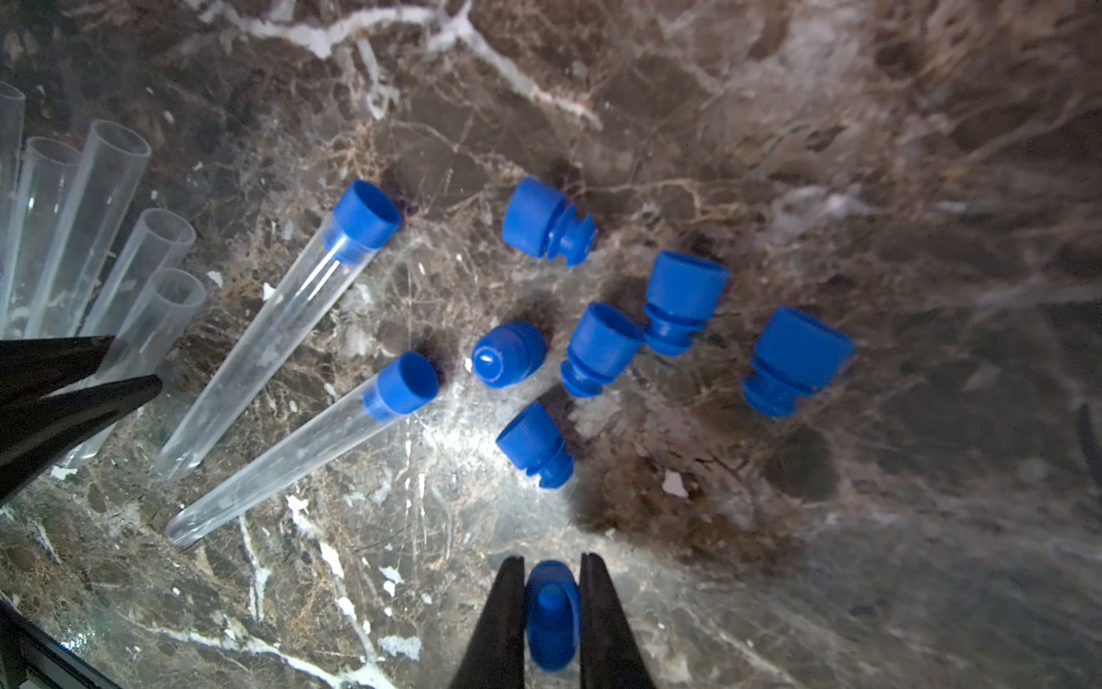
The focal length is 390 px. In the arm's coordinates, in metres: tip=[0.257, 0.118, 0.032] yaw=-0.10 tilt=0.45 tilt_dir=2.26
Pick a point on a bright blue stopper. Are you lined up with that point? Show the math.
Bright blue stopper: pixel (686, 283)
Going straight down, the gripper lands at: (548, 574)
Gap right in the image ≈ 0.028 m
Gap up in the image ≈ 0.066 m
Image right, in the arm's axes = (cos(yaw), sin(yaw)) = (cos(-0.10), sin(-0.10)) = (0.995, -0.100)
Image up, in the arm's axes = (-sin(yaw), cos(yaw)) = (0.100, 0.995)
Move = gap right × image right + gap up × image up = 0.028 × (0.995, -0.100) + 0.066 × (0.100, 0.995) = (0.034, 0.063) m
Target = tip + move = (0.257, 0.118) + (0.034, 0.063) = (0.291, 0.181) m
Length of the move = √(0.034² + 0.063²) = 0.072 m
Lined up (within 0.02 m)? 0.072 ≥ 0.02, so no
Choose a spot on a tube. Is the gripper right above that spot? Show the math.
Tube: pixel (361, 223)
Going straight down, the gripper lands at: (548, 574)
Gap right in the image ≈ -0.056 m
Gap up in the image ≈ 0.081 m
Image right, in the arm's axes = (cos(yaw), sin(yaw)) = (cos(-0.10), sin(-0.10)) = (0.995, -0.100)
Image up, in the arm's axes = (-sin(yaw), cos(yaw)) = (0.100, 0.995)
Move = gap right × image right + gap up × image up = -0.056 × (0.995, -0.100) + 0.081 × (0.100, 0.995) = (-0.048, 0.086) m
Target = tip + move = (0.257, 0.118) + (-0.048, 0.086) = (0.209, 0.204) m
Length of the move = √((-0.048)² + 0.086²) = 0.098 m
Lined up (within 0.02 m)? 0.098 ≥ 0.02, so no
